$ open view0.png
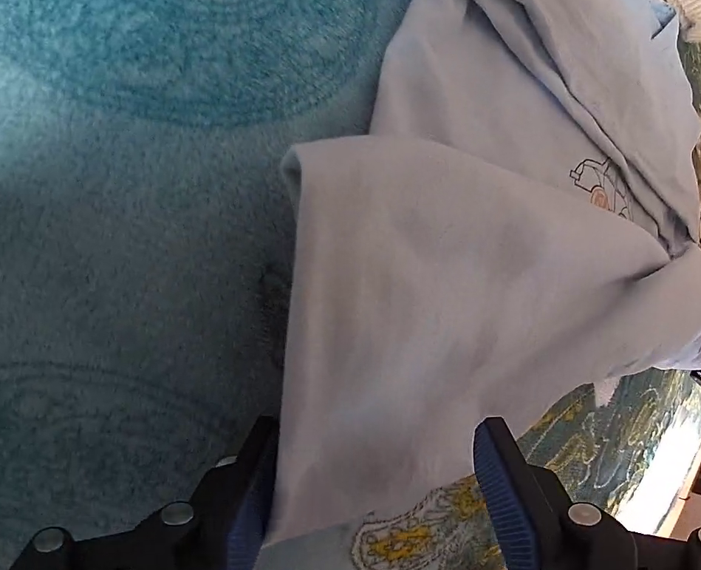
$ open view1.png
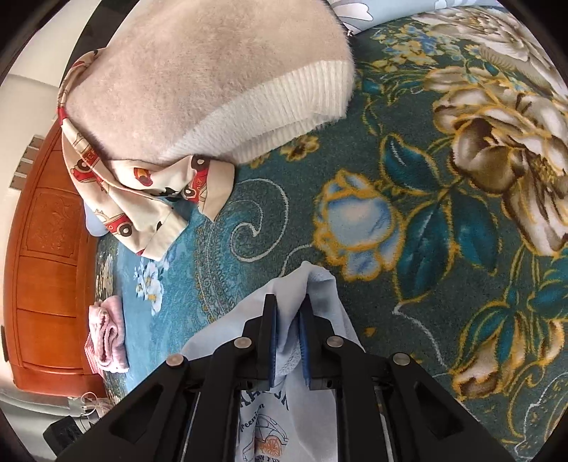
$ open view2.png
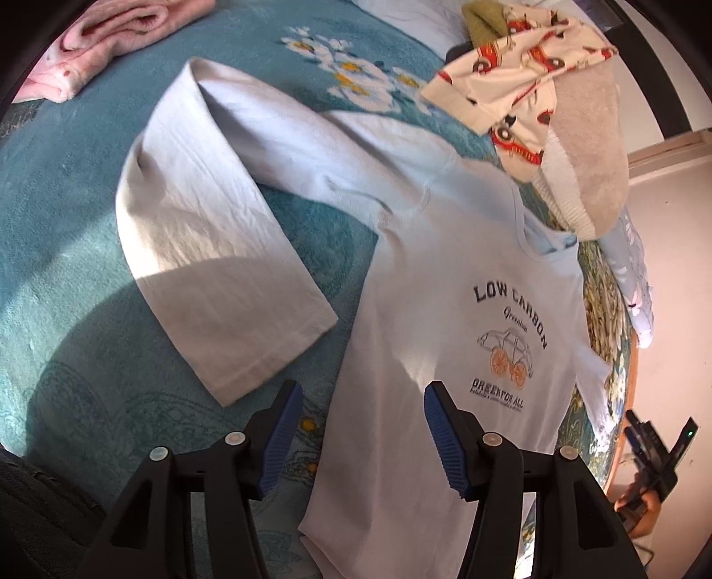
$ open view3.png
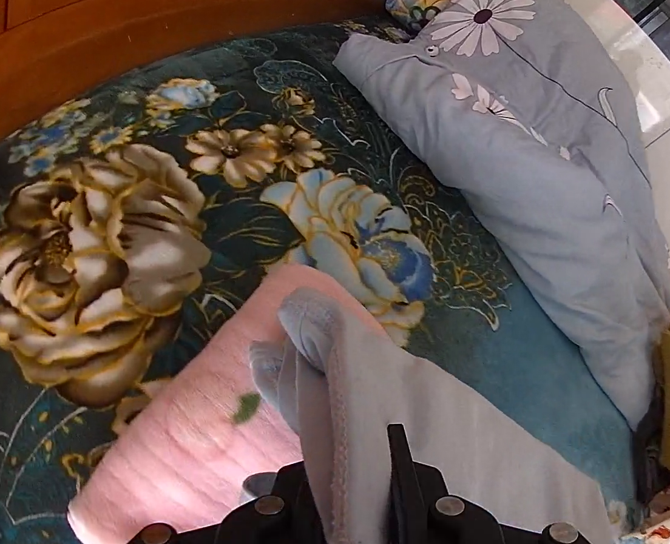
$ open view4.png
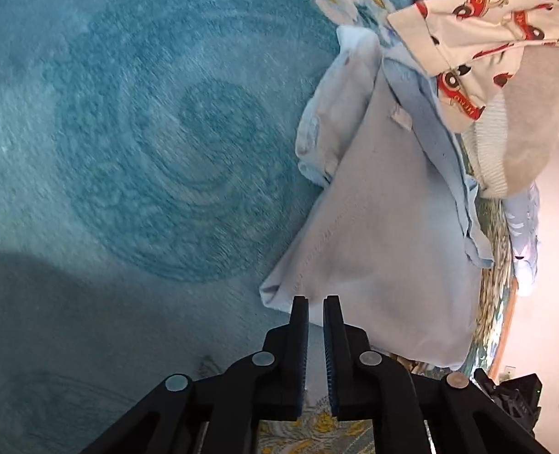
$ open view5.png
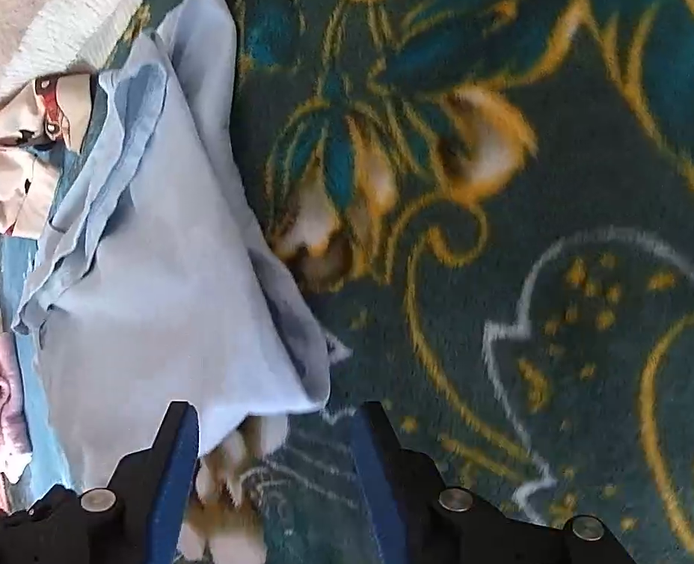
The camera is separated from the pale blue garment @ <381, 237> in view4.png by 0.15 metres.
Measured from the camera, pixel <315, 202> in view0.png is 0.10 metres away.
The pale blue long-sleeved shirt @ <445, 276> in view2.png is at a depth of 0.19 metres.
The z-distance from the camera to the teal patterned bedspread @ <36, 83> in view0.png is 0.07 metres.
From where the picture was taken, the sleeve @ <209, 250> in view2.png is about 0.12 metres away.
